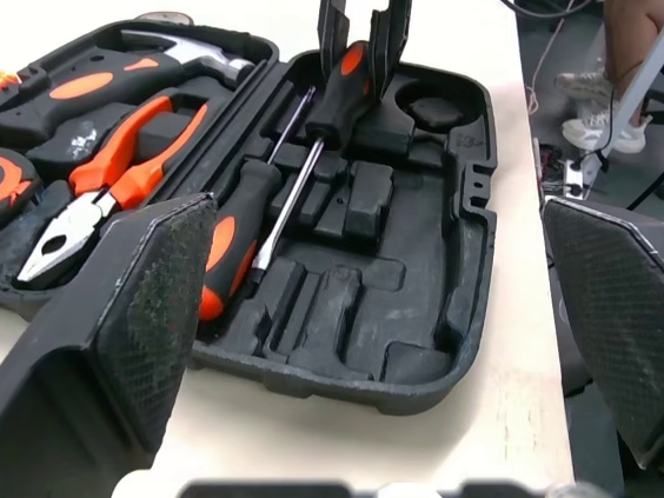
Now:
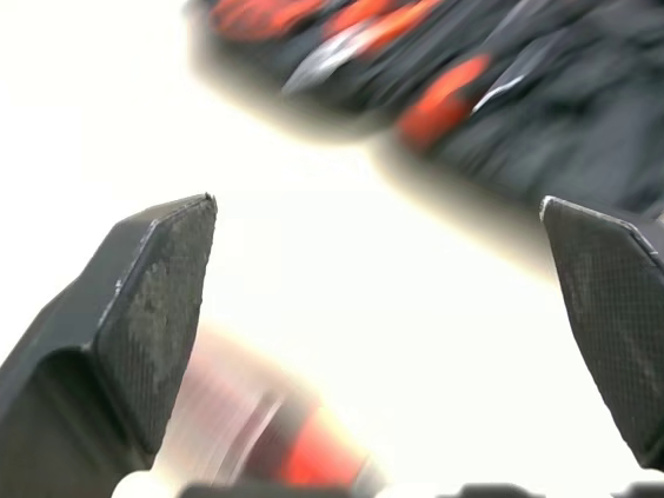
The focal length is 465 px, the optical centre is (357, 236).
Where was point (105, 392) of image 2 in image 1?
on the gripper
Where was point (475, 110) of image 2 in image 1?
hidden
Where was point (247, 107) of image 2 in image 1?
out of view
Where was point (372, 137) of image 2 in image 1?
hidden
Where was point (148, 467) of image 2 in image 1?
on the gripper
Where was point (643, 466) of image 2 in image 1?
on the gripper
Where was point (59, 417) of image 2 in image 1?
on the gripper
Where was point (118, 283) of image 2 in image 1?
on the gripper
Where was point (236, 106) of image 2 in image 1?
out of view
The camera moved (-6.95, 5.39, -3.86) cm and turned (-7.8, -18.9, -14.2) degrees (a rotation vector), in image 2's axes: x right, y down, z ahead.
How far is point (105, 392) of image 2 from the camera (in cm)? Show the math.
Match in image 1: it moves with the camera, so can't triangulate
Estimated depth ≈ 5.8 cm
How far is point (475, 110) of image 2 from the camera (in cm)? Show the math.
Match in image 1: hidden, so can't triangulate
Estimated depth ≈ 25.2 cm
